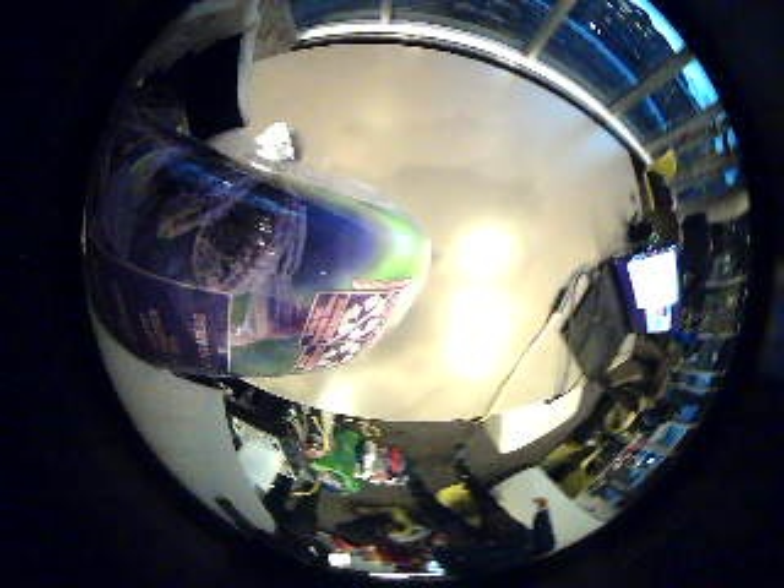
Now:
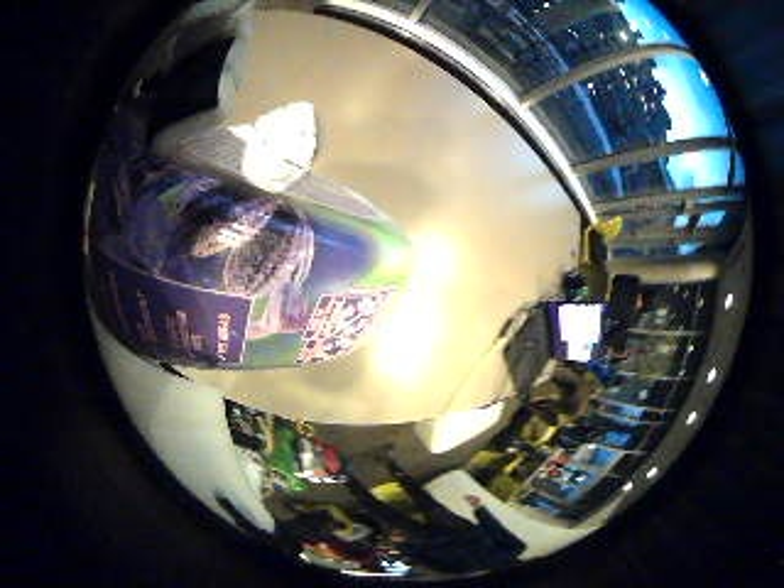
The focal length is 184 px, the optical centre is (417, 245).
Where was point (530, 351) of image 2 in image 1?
[599, 327]
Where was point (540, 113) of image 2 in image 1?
[555, 64]
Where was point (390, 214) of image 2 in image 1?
[375, 187]
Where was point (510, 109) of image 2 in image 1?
[523, 67]
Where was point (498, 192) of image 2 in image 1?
[507, 135]
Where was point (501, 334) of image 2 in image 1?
[553, 310]
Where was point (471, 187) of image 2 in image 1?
[468, 137]
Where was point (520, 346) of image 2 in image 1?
[584, 322]
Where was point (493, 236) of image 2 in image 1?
[514, 185]
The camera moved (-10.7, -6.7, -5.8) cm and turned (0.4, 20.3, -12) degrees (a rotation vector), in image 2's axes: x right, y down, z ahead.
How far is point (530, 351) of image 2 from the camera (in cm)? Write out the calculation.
In image 1: (599, 327)
Lens distortion: too large to triangulate
Depth ≈ 52.9 cm
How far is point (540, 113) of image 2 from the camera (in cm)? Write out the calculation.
In image 1: (555, 64)
Lens distortion: too large to triangulate
Depth ≈ 158.4 cm
